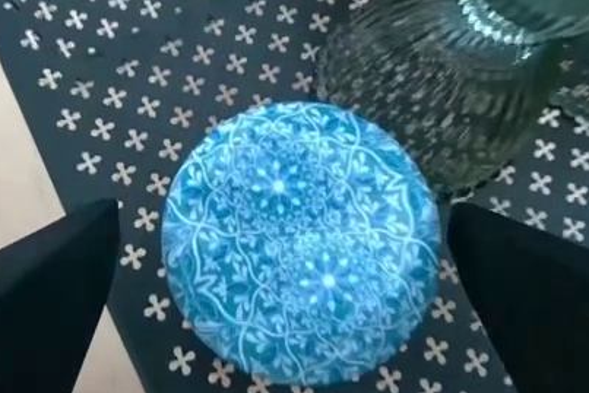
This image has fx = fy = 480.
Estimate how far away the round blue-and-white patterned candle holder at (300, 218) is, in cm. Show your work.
Physical size ≈ 6.0 cm
Edge pixels: (162, 243), (437, 243)
Size in the image = 437 - 162 = 275 px
Depth = focal length · physical size / size in the image = 480 · 6.0 / 275 = 10.5 cm
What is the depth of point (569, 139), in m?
0.150
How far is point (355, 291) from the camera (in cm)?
9.9
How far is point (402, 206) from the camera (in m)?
0.104
